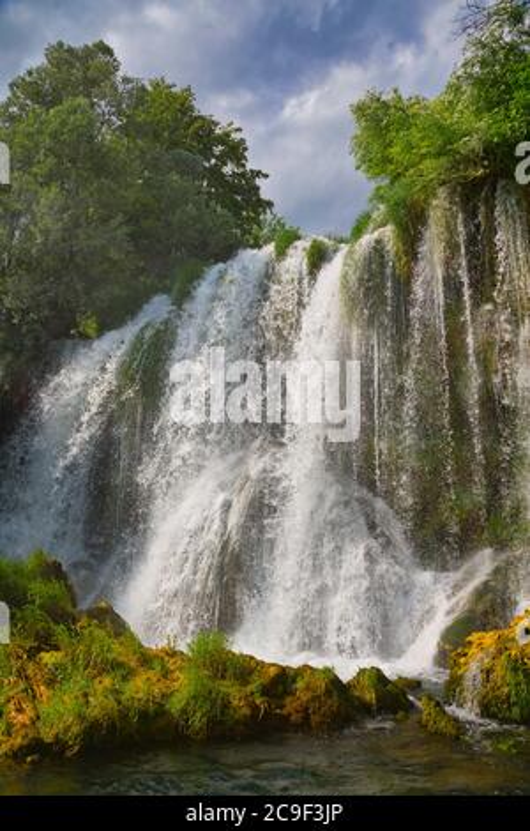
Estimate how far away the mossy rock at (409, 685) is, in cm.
989.1
